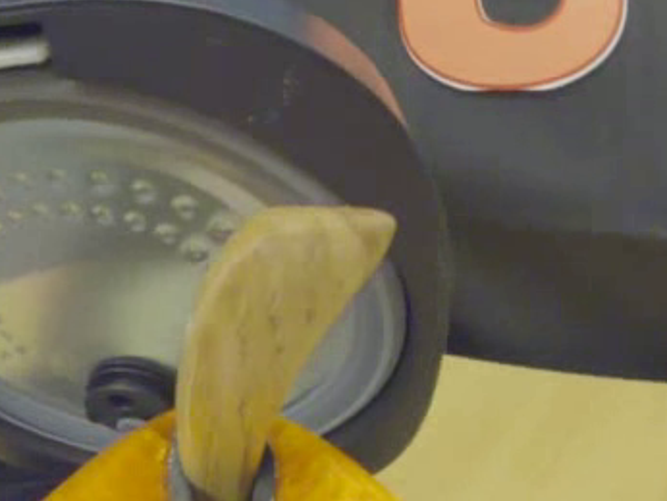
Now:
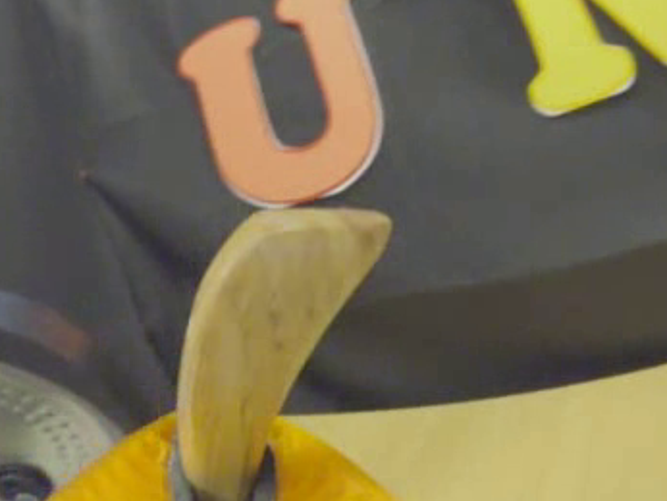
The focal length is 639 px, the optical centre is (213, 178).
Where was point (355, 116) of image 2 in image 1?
[592, 10]
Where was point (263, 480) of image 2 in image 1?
on the gripper
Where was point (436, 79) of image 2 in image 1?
out of view
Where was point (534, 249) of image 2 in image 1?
out of view
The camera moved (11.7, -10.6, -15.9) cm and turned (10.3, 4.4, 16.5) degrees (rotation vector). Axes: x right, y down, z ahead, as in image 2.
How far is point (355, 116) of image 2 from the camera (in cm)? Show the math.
Same point in image 1: (592, 10)
Lens distortion: too large to triangulate
Depth ≈ 78.0 cm
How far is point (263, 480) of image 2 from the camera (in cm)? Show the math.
Same point in image 1: it moves with the camera, so can't triangulate
Depth ≈ 10.4 cm
